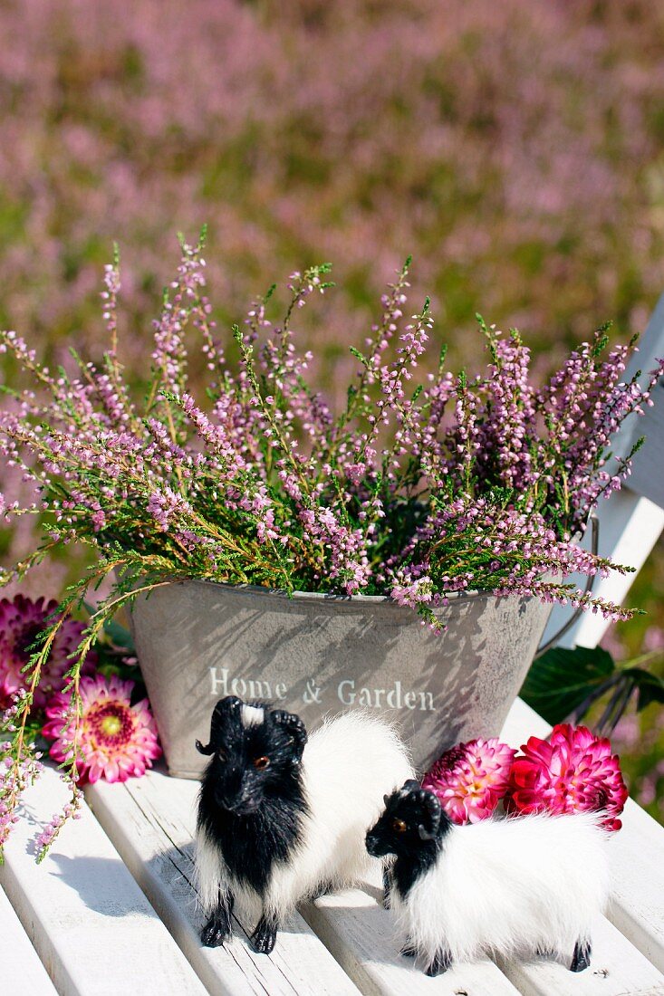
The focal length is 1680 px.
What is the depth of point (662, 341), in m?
1.153
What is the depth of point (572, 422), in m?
0.992
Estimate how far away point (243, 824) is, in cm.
87.2
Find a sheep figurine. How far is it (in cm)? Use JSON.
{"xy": [287, 810], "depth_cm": 87.5}
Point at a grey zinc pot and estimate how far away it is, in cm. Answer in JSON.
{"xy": [332, 661], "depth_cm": 98.3}
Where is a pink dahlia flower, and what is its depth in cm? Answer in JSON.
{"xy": [568, 776], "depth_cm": 97.9}
